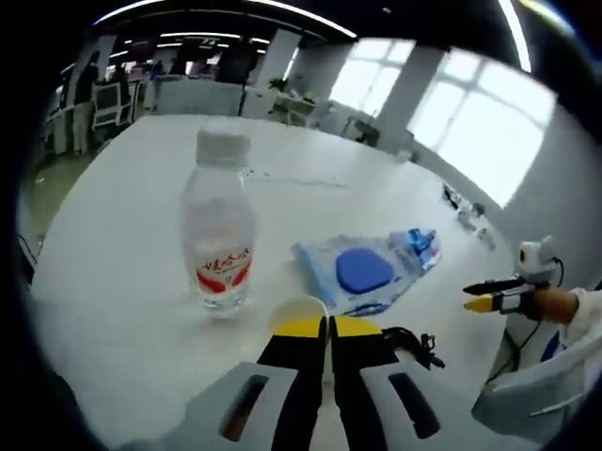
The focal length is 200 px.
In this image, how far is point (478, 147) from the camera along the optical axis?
169.2 centimetres

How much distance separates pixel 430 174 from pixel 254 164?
1.54 meters

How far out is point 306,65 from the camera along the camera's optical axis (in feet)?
13.86

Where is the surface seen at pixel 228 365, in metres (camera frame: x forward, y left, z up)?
(0.143, 0.088, -0.126)

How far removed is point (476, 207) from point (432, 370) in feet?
5.01

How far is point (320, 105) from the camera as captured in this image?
253.6cm

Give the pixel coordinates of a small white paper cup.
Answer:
[299, 312]

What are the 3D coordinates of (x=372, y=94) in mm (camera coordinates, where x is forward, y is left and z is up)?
(2876, -905, 2452)

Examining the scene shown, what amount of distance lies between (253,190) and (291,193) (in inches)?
3.14

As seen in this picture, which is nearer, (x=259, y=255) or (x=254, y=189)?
(x=259, y=255)

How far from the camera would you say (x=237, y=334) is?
171 mm

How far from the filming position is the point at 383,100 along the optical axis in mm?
2718

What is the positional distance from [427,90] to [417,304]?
10.002ft

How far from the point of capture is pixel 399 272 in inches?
12.71

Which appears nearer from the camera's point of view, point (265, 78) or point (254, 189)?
point (254, 189)

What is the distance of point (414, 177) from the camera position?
3.429 feet

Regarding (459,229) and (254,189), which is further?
(459,229)

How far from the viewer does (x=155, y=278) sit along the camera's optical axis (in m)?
0.17
